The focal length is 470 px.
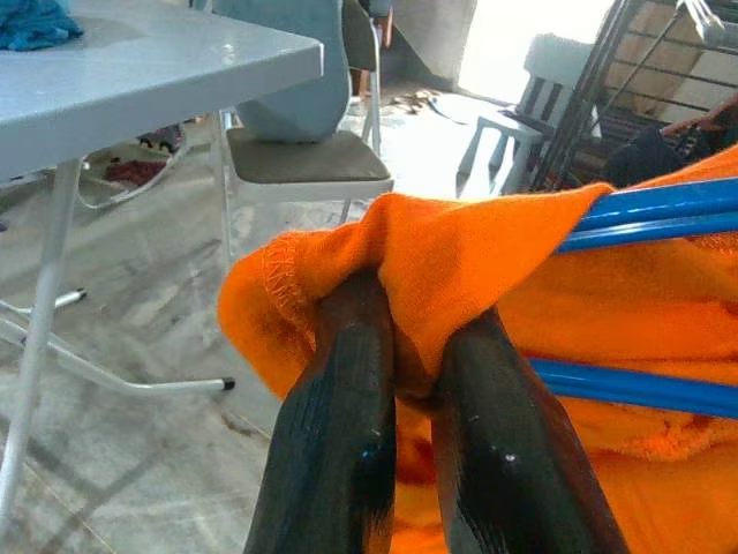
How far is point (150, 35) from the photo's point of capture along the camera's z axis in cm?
58.0

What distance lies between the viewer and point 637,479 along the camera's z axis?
119 mm

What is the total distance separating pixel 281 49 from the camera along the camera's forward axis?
0.611 meters

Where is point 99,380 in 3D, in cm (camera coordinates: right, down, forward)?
(-47.1, 18.2, 79.9)

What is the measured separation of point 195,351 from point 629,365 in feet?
3.617

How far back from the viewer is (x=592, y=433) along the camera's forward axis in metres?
0.118

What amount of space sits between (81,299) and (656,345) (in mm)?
1328

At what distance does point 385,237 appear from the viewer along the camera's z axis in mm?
83

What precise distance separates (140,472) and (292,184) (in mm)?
627

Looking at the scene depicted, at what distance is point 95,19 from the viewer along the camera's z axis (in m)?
0.603

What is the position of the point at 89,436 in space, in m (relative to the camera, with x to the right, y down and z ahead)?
(-0.548, 0.313, 0.894)

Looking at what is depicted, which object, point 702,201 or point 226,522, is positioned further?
point 226,522

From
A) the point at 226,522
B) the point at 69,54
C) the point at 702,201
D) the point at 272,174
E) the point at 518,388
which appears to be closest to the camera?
the point at 518,388

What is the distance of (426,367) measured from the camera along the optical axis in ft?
0.245

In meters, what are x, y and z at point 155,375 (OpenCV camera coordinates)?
(-0.481, 0.223, 1.024)

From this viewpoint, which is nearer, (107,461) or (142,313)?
(107,461)

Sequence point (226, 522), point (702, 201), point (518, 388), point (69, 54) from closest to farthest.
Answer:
point (518, 388) → point (702, 201) → point (69, 54) → point (226, 522)

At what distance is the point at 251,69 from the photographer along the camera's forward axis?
0.551 m

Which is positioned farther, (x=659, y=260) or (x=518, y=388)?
(x=659, y=260)

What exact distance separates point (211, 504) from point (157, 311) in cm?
53.6

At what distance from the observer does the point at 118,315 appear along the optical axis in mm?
1144

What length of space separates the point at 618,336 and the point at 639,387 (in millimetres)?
12

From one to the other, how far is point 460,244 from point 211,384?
3.282 ft
